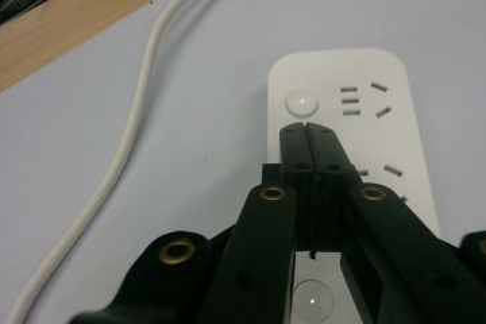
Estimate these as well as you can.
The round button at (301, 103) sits 14.0 cm from the camera.
